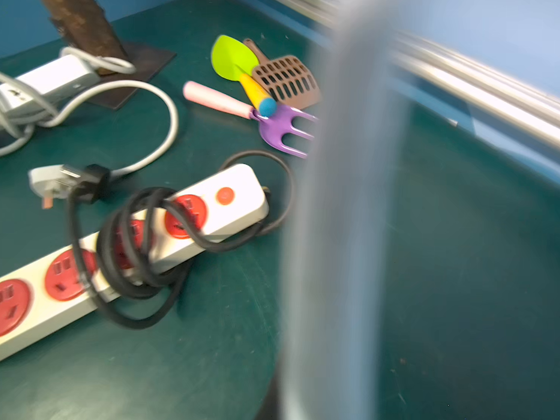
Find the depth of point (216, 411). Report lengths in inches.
8.1 in
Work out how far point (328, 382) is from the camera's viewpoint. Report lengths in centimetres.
7.3 cm
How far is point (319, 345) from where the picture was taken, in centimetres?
22.0 cm
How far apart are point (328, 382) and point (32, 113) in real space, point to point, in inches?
17.3 in
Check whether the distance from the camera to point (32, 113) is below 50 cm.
Yes
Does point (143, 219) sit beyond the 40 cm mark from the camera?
No
